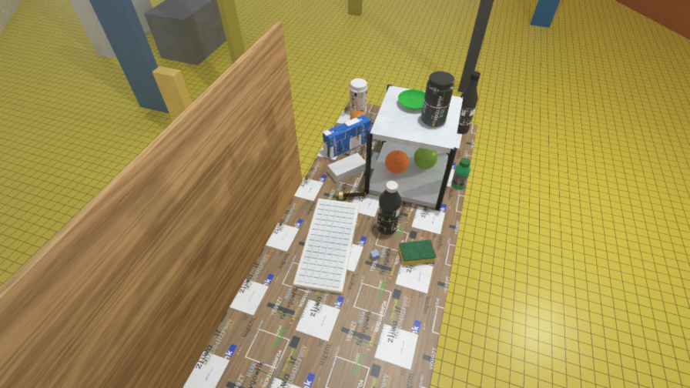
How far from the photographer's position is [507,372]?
156.8 centimetres

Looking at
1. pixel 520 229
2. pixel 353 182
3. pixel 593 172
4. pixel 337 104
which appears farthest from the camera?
pixel 337 104

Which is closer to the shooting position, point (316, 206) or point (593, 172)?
point (316, 206)

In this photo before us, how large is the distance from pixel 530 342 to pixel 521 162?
1165 millimetres

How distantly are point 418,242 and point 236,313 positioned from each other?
0.511m

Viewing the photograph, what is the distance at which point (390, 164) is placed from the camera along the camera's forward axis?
121.1 centimetres

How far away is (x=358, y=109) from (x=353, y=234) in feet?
1.838

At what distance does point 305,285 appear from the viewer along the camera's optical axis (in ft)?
3.247

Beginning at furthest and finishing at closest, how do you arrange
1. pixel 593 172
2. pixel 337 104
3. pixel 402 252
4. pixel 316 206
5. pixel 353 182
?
pixel 337 104 → pixel 593 172 → pixel 353 182 → pixel 316 206 → pixel 402 252

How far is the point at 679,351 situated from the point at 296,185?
6.074 feet

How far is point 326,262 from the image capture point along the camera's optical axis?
1.031 metres

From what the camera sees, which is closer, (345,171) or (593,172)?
(345,171)

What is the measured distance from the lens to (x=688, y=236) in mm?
2018

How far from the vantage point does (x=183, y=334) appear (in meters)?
1.299

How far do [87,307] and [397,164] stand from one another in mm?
895

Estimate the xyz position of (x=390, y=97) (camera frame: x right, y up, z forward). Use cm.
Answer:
(13.8, 29.1, 115.6)

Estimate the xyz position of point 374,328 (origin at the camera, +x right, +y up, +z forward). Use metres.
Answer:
(0.072, -0.325, 0.927)

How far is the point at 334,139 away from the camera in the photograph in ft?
4.192

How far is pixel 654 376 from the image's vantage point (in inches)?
61.33

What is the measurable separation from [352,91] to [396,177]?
1.259ft

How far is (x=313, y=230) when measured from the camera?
110.3cm

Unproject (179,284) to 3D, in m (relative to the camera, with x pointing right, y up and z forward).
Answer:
(-0.520, -0.285, 1.207)
